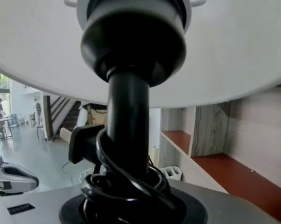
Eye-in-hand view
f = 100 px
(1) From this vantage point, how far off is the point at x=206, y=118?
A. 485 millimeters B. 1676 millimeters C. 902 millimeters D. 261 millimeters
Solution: D. 261 millimeters
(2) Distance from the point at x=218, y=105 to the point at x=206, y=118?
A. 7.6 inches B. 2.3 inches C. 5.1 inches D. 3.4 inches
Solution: B. 2.3 inches
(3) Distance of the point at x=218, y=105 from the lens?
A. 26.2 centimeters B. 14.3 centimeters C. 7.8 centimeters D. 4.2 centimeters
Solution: A. 26.2 centimeters
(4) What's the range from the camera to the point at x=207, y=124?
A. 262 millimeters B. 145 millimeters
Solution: A. 262 millimeters
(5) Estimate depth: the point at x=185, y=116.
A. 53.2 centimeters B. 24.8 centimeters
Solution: A. 53.2 centimeters
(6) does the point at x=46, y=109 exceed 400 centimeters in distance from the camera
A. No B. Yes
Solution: A. No
